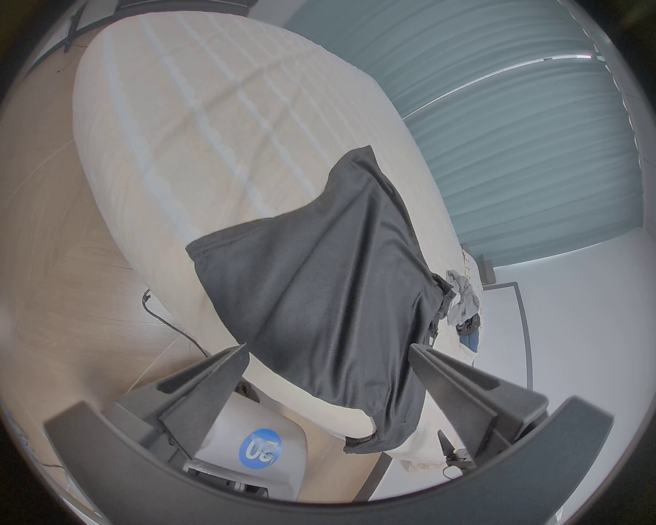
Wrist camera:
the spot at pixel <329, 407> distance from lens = 17.5cm
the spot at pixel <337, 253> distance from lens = 22.2cm
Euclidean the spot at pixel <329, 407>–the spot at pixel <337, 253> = 19.2cm
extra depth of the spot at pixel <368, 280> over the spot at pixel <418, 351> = 17.2cm
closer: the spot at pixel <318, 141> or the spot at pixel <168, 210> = the spot at pixel <168, 210>
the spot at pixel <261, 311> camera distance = 14.5cm
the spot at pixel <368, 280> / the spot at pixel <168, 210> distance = 24.7cm
